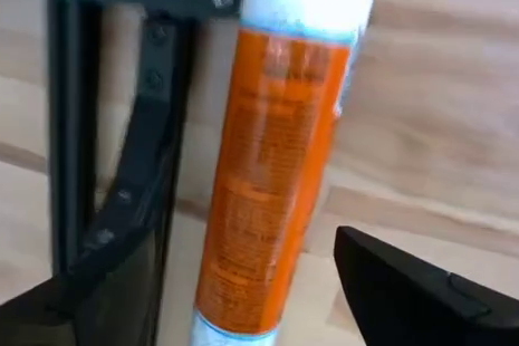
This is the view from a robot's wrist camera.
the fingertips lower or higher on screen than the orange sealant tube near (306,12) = lower
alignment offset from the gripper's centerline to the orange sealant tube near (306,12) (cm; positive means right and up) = [2, 7]
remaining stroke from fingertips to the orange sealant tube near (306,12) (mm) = 38
